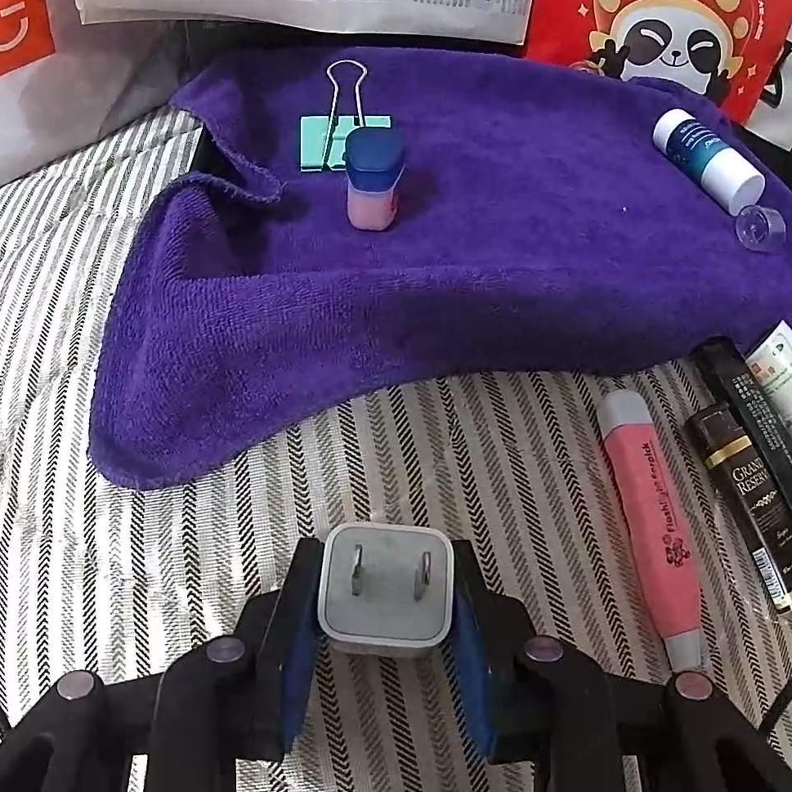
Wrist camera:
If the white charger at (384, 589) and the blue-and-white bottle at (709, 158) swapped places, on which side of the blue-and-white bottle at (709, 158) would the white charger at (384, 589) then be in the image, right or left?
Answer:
right
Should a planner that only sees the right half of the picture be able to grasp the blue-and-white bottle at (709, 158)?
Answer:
yes
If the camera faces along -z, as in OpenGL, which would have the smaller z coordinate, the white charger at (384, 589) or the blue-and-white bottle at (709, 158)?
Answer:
the blue-and-white bottle
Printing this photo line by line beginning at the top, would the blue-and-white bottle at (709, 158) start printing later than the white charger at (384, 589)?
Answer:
no
